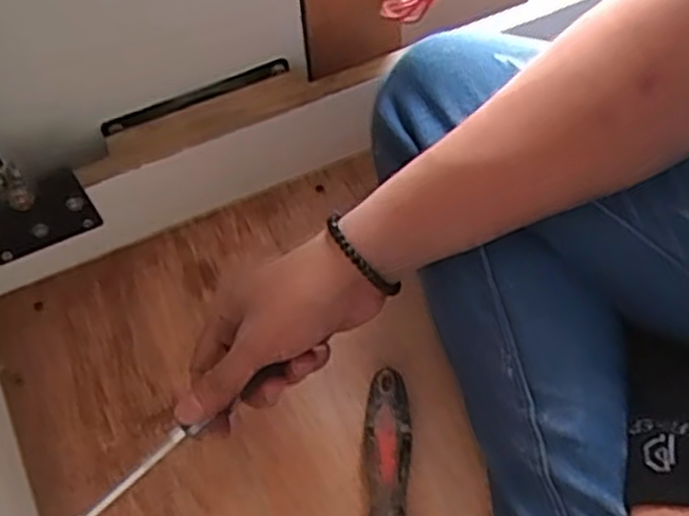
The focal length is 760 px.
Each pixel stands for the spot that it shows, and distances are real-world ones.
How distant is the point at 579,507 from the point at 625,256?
0.148 metres

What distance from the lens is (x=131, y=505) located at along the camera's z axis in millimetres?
507

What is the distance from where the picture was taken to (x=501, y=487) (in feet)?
1.526

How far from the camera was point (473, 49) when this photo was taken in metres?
0.493

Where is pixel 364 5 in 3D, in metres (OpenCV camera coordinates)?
(0.015, -0.188, 0.586)

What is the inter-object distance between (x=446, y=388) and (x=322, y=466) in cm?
10.5

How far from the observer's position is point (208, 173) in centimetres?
58.8

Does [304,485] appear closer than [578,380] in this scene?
No

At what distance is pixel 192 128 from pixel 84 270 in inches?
5.57

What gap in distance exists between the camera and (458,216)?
1.384ft

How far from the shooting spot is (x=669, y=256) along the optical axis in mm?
426

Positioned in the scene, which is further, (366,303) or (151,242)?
(151,242)

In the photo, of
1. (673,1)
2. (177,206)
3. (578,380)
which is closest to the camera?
(673,1)

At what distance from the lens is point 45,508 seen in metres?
0.506

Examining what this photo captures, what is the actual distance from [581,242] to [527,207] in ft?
0.139

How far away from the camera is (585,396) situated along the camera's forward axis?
17.03 inches

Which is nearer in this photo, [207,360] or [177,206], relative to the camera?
[207,360]

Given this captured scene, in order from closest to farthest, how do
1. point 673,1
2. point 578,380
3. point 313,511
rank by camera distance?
point 673,1 → point 578,380 → point 313,511

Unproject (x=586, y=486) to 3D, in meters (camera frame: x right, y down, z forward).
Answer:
(0.140, 0.132, 0.425)

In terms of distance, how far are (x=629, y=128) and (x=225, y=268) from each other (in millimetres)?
327

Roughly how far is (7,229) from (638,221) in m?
0.410

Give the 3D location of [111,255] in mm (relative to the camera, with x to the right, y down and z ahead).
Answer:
(-181, -1, 603)

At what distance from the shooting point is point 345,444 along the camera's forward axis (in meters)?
0.522
